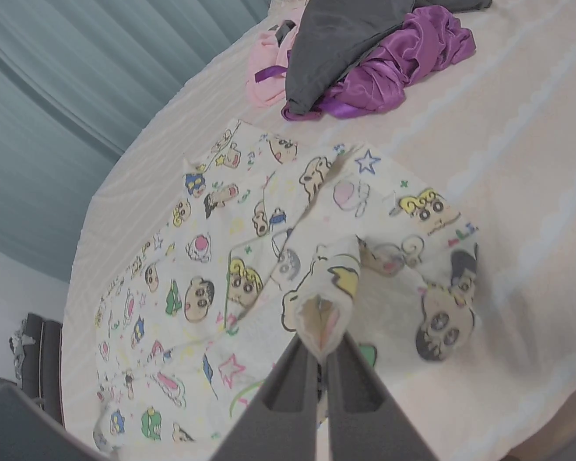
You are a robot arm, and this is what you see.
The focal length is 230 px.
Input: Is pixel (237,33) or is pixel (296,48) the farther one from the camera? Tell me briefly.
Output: Depth comparison of pixel (237,33) and pixel (296,48): the farther is pixel (237,33).
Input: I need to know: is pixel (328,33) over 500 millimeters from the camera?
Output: No.
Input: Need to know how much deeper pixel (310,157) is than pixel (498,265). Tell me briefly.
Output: Relative to the camera, pixel (310,157) is deeper than pixel (498,265) by 111 millimeters.
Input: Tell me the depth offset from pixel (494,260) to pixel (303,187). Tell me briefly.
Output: Seen from the camera, pixel (303,187) lies further off than pixel (494,260) by about 104 millimeters.
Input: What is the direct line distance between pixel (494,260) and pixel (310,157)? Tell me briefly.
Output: Measured point to point, pixel (494,260) and pixel (310,157) are 185 millimeters apart.
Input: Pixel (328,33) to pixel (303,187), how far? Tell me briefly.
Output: The distance from pixel (328,33) to pixel (303,187) is 257 millimeters.
